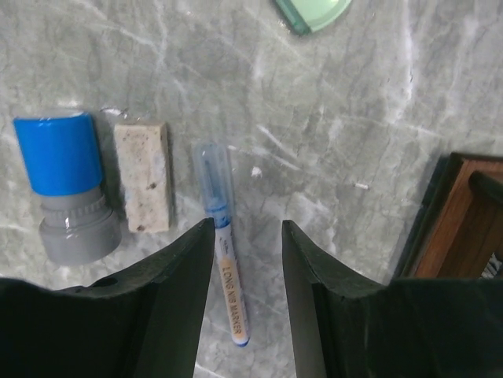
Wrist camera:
Question: In this image, would the tan eraser at 143,185 be right or left of the capped pen at 224,268?
Answer: Left.

Question: The capped pen at 224,268 stays where it is. Does the tan eraser at 143,185 need to move up or down in the image to get there?
Answer: Down.

